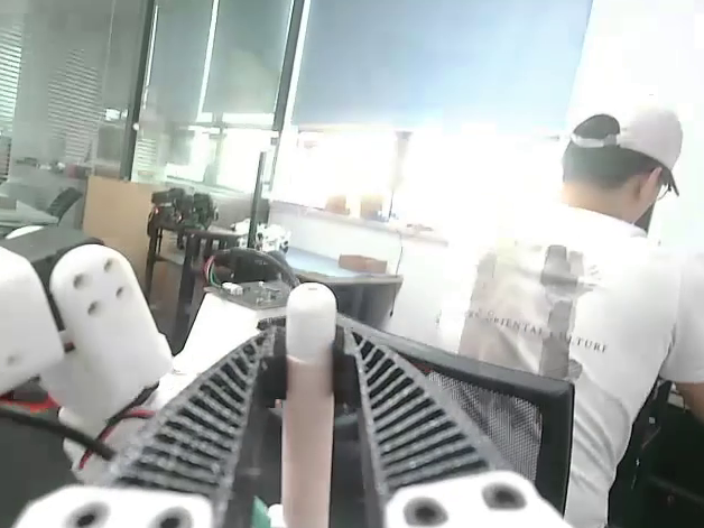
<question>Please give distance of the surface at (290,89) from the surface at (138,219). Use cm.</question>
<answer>I get 111.9 centimetres.</answer>
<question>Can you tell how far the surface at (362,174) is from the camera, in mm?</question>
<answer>2601 millimetres.</answer>
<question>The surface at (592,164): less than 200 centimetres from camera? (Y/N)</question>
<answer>Y</answer>
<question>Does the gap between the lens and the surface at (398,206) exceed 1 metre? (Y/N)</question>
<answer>Y</answer>
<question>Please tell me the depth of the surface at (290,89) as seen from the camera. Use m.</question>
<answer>I'd say 2.882 metres.</answer>
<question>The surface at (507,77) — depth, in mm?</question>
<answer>2132 millimetres from the camera.</answer>
